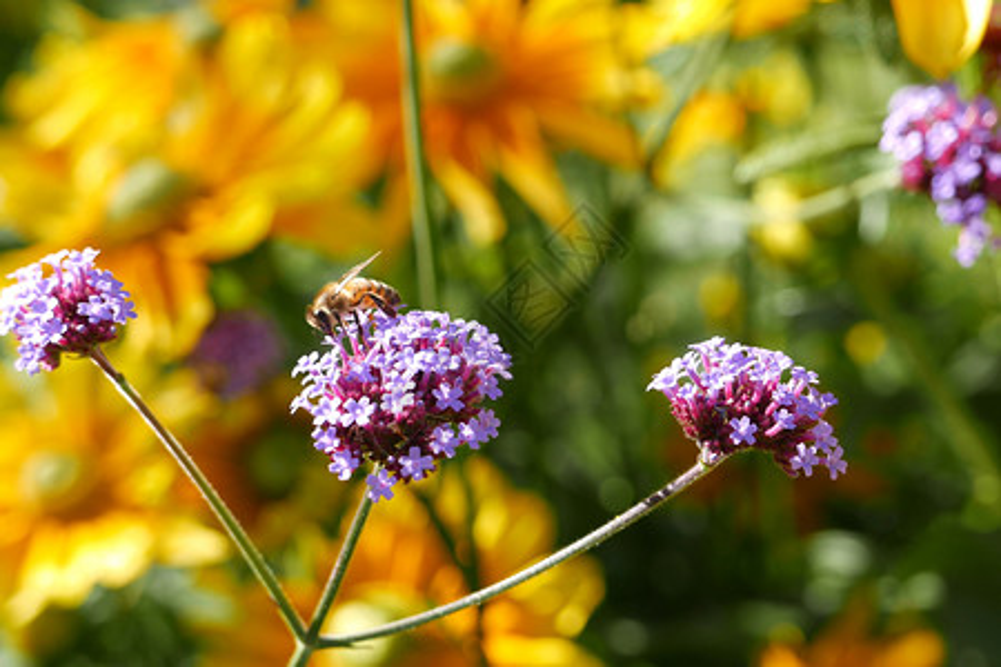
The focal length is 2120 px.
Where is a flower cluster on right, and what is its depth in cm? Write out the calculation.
Pixel: (750, 405)
Edge pixels: (666, 367), (841, 450)
Size in the image = sqrt((841 - 666)**2 + (450 - 367)**2) = 194 px
True size ~ 2.5 cm
Depth = focal length * true size / size in the image = 2120 * 2.5 / 194 = 27.3 cm
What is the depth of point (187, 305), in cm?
46.0
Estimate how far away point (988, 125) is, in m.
0.35
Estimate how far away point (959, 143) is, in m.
0.35
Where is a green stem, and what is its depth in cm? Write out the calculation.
Pixel: (530, 570)
Edge pixels: (321, 645), (708, 468)
Size in the image = sqrt((708 - 321)**2 + (645 - 468)**2) = 426 px
True size ~ 5.2 cm
Depth = focal length * true size / size in the image = 2120 * 5.2 / 426 = 25.9 cm
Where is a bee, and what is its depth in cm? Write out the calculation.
Pixel: (350, 299)
Edge pixels: (308, 314), (392, 287)
Size in the image = sqrt((392 - 308)**2 + (314 - 287)**2) = 88 px
True size ~ 1.3 cm
Depth = focal length * true size / size in the image = 2120 * 1.3 / 88 = 31.3 cm
